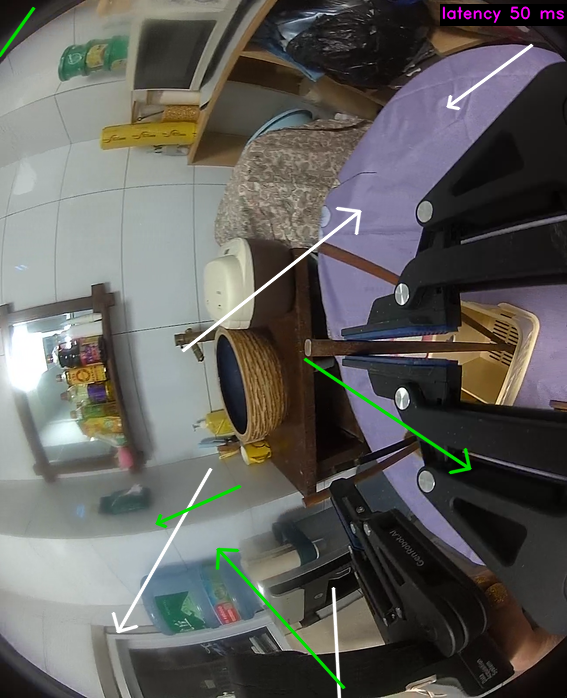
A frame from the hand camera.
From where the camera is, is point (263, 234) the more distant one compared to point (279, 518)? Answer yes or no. no
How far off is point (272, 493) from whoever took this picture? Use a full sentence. From where the picture was taken, point (272, 493) is about 85.5cm away.
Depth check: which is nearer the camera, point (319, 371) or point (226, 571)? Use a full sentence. When point (319, 371) and point (226, 571) are compared by distance to the camera, the closer is point (226, 571).
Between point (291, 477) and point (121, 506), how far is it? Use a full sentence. Measured in 3D, the distance from point (121, 506) to point (291, 477) is 63.0cm.
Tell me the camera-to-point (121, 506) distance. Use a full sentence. Point (121, 506) appears at a camera distance of 68.6cm.
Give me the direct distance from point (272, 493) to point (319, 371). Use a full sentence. The real-world distance between point (272, 493) and point (319, 371) is approximately 52.5cm.
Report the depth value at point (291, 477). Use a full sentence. Relative to the camera, point (291, 477) sits at a depth of 89.1cm.
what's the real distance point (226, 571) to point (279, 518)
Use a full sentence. Measured point to point, point (226, 571) and point (279, 518) are 28.9cm apart.
